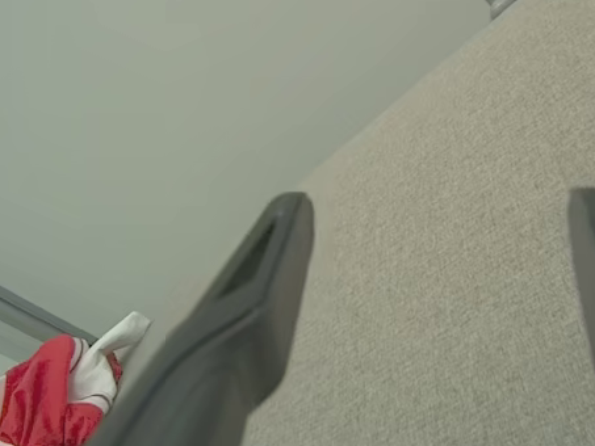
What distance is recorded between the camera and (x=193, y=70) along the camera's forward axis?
936 millimetres

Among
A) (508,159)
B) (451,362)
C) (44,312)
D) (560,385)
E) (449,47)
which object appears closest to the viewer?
(560,385)

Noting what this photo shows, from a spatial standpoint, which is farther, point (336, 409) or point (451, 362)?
point (336, 409)

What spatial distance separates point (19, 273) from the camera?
4.070 ft

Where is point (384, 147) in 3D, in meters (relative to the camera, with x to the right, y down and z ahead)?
(0.064, -0.055, 0.471)

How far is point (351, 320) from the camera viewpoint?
0.37 m

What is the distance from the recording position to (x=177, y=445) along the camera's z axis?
0.238ft

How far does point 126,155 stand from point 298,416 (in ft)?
2.51

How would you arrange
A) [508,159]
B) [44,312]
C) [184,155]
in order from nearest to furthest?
[508,159] → [184,155] → [44,312]

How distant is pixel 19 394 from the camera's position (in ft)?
2.02

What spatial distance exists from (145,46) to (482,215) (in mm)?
718

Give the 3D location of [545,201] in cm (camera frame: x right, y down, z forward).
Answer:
(11.4, -0.9, 28.7)

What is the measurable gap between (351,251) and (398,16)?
0.53 m

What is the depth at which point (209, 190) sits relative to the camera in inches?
42.28

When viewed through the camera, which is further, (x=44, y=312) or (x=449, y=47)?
(x=44, y=312)

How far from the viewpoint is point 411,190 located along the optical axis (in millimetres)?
393

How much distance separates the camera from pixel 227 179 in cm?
105.5

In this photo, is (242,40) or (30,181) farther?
(30,181)

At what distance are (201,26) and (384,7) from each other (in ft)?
0.82

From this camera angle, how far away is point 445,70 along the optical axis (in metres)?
0.49

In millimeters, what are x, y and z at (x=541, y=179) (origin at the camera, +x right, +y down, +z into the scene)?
(117, -20, 296)

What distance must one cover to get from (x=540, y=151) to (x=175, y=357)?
10.55 inches

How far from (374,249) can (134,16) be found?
64.7 centimetres
